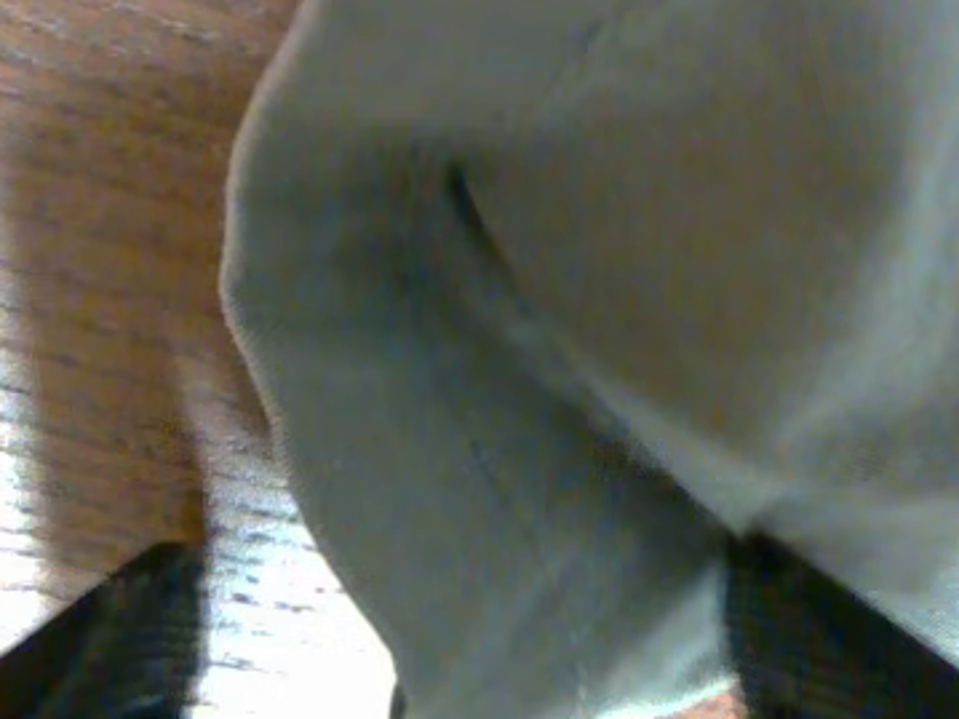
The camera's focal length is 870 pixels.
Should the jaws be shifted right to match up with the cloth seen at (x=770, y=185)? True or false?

True

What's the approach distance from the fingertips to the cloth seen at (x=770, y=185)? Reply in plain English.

Along the gripper's pointing direction, the cloth seen at (x=770, y=185) lies ahead of the fingertips by 2.0 centimeters.

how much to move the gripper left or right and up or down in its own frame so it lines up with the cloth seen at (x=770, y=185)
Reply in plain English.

Aligning the claw with the cloth seen at (x=770, y=185) in the gripper's frame takes 3.4 centimeters to the right and 3.9 centimeters up.

